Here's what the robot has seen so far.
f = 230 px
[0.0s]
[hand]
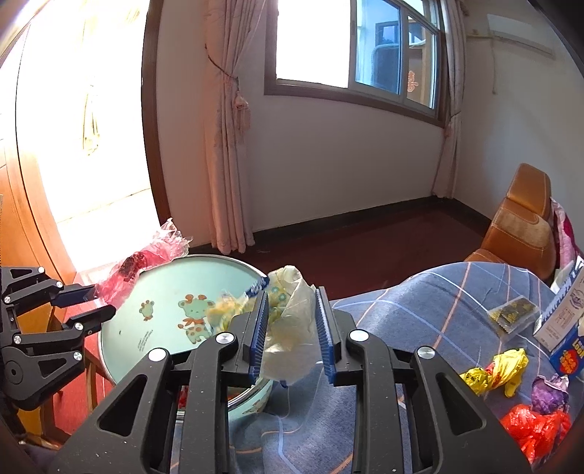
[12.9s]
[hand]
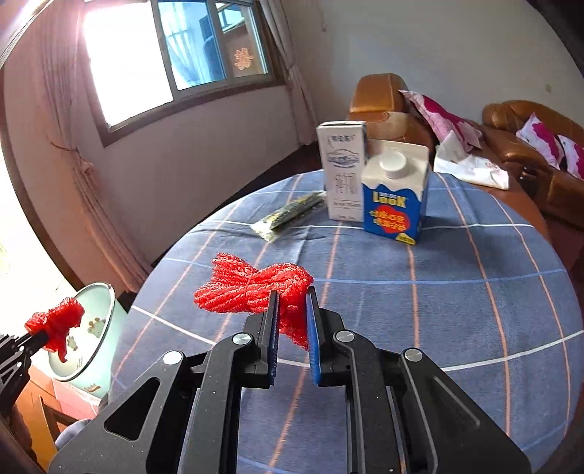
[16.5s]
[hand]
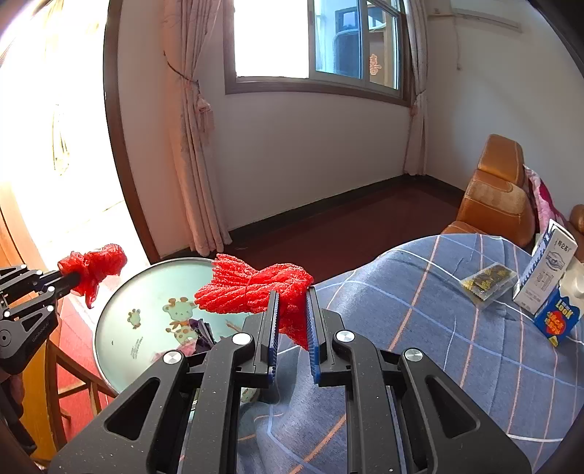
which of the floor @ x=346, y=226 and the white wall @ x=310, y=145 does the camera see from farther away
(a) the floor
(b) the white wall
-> a
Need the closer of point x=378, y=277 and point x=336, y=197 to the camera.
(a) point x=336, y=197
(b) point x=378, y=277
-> b
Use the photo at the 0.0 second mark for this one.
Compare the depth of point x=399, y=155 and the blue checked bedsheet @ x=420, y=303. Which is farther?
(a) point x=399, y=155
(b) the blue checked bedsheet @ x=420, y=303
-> a
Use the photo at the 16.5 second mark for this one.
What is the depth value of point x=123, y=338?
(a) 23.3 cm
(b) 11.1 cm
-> a
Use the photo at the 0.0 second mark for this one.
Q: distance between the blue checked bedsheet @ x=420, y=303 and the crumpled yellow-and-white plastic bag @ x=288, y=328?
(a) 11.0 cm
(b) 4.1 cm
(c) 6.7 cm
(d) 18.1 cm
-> d
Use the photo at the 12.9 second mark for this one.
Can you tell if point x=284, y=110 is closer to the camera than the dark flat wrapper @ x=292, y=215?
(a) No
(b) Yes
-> a
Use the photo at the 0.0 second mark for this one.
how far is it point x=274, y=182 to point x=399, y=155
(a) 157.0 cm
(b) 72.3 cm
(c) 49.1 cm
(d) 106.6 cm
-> d
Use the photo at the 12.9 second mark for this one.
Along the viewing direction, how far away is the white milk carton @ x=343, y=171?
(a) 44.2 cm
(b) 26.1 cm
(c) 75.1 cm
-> b
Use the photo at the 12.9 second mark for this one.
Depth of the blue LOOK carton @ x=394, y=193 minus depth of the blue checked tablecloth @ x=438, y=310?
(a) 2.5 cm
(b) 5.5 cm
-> b
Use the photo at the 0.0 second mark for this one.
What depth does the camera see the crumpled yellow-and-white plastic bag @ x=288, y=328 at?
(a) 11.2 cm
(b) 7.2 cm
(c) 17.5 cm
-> a
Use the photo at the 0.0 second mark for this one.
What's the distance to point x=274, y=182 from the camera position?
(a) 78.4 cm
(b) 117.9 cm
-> b
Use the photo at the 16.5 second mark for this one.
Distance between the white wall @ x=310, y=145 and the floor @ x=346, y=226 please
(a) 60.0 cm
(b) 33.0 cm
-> a
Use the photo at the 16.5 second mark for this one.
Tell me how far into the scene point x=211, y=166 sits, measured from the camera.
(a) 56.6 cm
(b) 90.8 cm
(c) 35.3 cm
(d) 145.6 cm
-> b
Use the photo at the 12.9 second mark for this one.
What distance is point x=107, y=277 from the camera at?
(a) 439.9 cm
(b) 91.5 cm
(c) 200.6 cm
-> b
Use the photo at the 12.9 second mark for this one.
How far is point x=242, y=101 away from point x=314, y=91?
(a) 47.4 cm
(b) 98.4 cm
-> b
